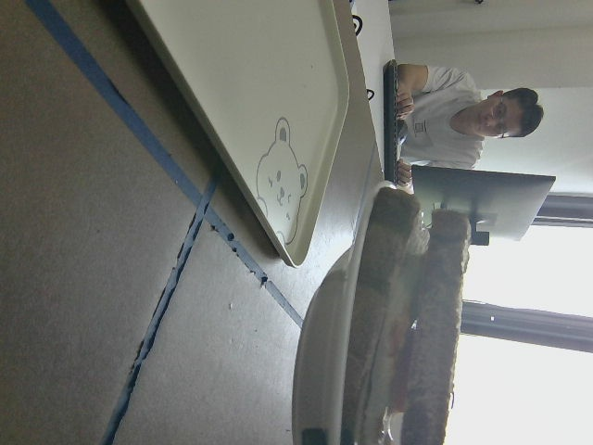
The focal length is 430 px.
**Ranking the spot at [194, 334] and the spot at [141, 331] by distance from the camera, which comes out farther?**
The spot at [194, 334].

**Ranking the spot at [165, 404] and the spot at [102, 71] by distance from the camera, which comes out farther?**
The spot at [165, 404].

**Ranking the spot at [1, 169] and the spot at [233, 420] by distance from the camera, which comes out farther?**
The spot at [233, 420].

**How far away does the spot at [278, 50] sit from the point where this was shot (cm)?**
37.9 cm.

**Measure the spot at [278, 50] to the spot at [141, 331], straight line. In cm, please.**
26.5 cm.

**Please determine how far apart the spot at [165, 404] and the spot at [194, 334] are. In cm, please.**
4.6 cm.

**Can you estimate how far the spot at [102, 71] is from the spot at [233, 420] (cm)?**
27.8 cm.

